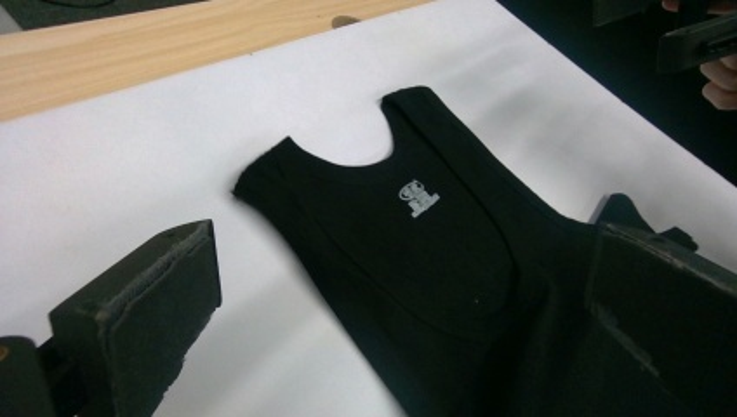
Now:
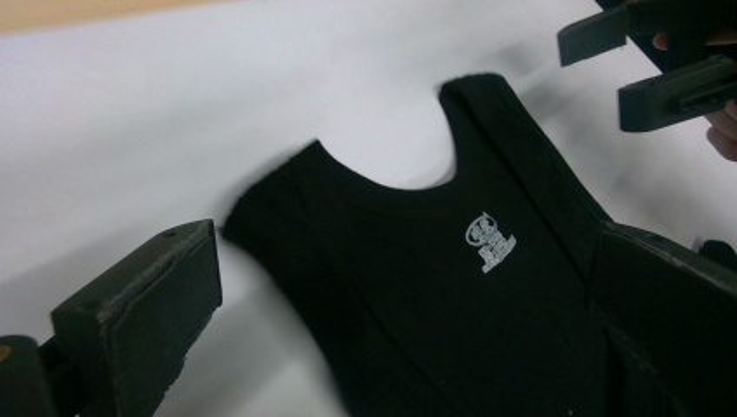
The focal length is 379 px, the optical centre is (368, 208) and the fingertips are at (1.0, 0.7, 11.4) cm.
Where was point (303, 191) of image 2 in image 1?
[281, 168]
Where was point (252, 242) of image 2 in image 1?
[252, 195]
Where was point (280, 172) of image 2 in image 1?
[267, 157]
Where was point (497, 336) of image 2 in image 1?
[423, 255]
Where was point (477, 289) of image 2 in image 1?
[408, 227]
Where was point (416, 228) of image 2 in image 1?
[362, 189]
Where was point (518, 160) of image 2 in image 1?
[442, 144]
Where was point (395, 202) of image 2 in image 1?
[346, 175]
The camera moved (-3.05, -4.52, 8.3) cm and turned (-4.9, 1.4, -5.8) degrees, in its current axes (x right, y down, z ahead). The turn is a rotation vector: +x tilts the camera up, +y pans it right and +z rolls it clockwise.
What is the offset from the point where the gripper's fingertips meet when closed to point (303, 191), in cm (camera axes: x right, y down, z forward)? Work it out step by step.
Same point in image 1: (281, 168)
Lens distortion: small
Without the rotation = (281, 168) rotated by (4.9, -1.4, 5.8) degrees = (276, 125)
Shift in y = 125 - 191 = -66 px
Pixels from centre = 125 - 208 = -83 px
Depth = (focal length * move down - pixels from centre * move ahead) / shift = (379 * (-4.52) - (-83) * 8.3) / (-66) = (-1713.08 - (-688.9)) / (-66) = -1024.18 / (-66) = 15.5 cm
Right of the camera = (x - centre x) * depth / focal length = (303 - 368) * 15.5 / 379 = -2.7 cm
Down from the camera = (y - centre y) * depth / focal length = (191 - 208) * 15.5 / 379 = -0.7 cm
From the fingertips = (right, down, depth) - fingertips = (-2.7, -0.7, 15.5) - (1.0, 0.7, 11.4) = (-3.7, -1.4, 4.1) cm
Between the fingers? no
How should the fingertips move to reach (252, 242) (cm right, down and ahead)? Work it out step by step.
Same point in image 1: (252, 195)
Lens distortion: small
Without the rotation = (252, 195) rotated by (4.9, -1.4, 5.8) degrees = (244, 150)
Shift in y = 150 - 242 = -92 px
Pixels from centre = 150 - 208 = -58 px
Depth = (focal length * move down - pixels from centre * move ahead) / shift = (379 * (-4.52) - (-58) * 8.3) / (-92) = (-1713.08 - (-481.4)) / (-92) = -1231.68 / (-92) = 13.4 cm
Right of the camera = (x - centre x) * depth / focal length = (252 - 368) * 13.4 / 379 = -4.1 cm
Down from the camera = (y - centre y) * depth / focal length = (242 - 208) * 13.4 / 379 = 1.2 cm
From the fingertips = (right, down, depth) - fingertips = (-4.1, 1.2, 13.4) - (1.0, 0.7, 11.4) = (-5.1, 0.5, 2.0) cm
Between the fingers? no
